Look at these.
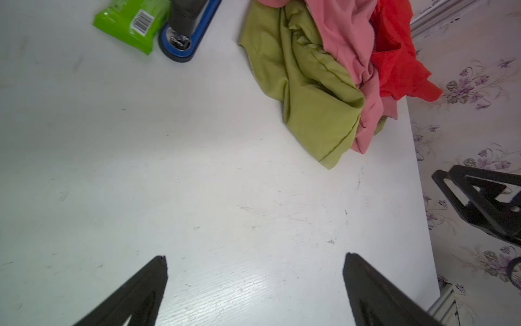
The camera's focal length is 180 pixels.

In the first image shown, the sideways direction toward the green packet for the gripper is left.
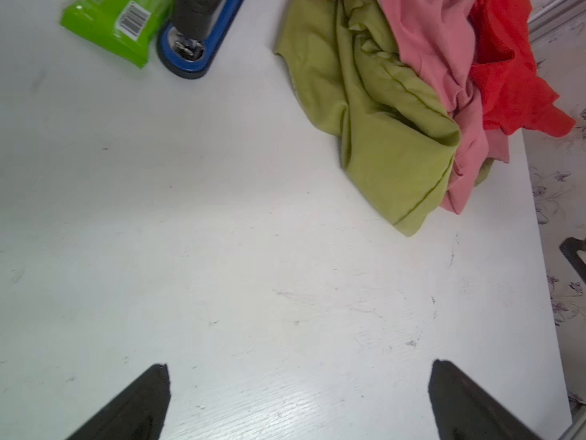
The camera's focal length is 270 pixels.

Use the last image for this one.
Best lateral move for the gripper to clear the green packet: right.
